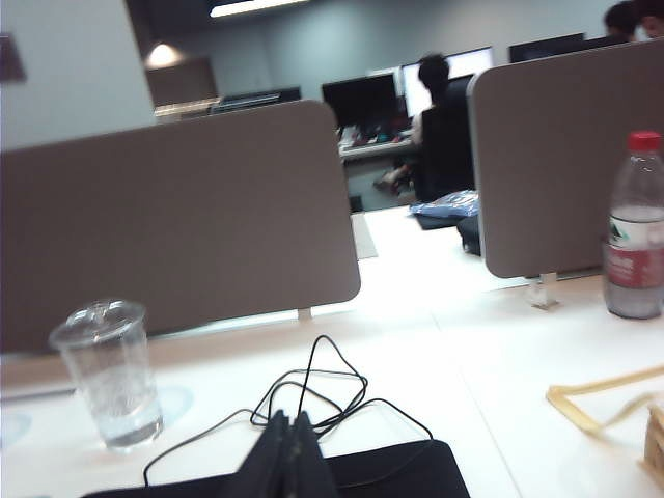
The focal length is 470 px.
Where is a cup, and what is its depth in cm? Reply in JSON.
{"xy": [100, 341], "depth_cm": 47.2}
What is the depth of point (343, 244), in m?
0.736
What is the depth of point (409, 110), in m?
3.940
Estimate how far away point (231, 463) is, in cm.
47.8
